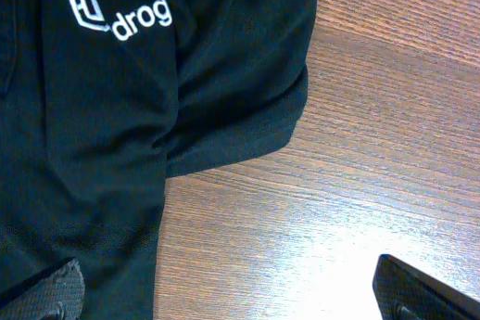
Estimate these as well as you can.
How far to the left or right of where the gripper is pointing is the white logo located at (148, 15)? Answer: left: 3.8 centimeters
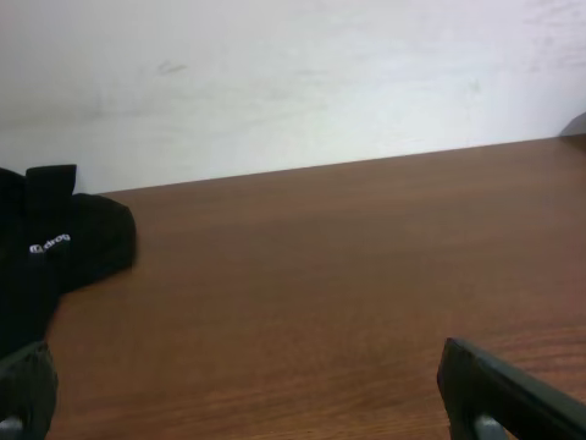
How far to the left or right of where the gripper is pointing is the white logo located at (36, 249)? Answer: left: 24.5 centimeters
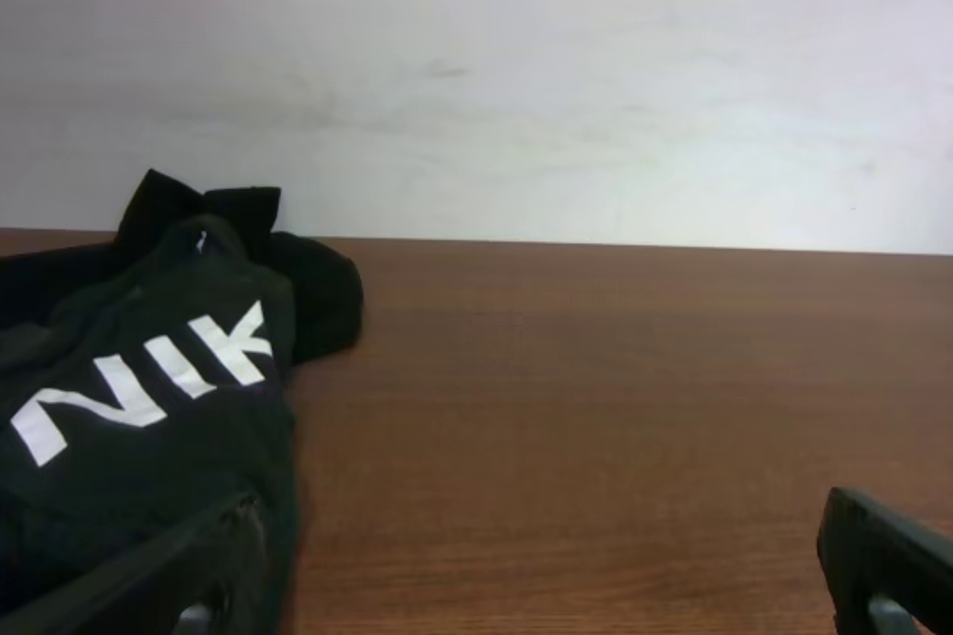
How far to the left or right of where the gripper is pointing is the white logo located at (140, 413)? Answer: left: 23.5 centimeters
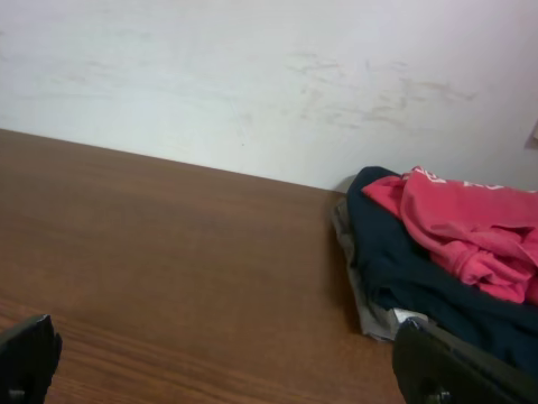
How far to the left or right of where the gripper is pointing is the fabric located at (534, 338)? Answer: right: 24.7 centimeters
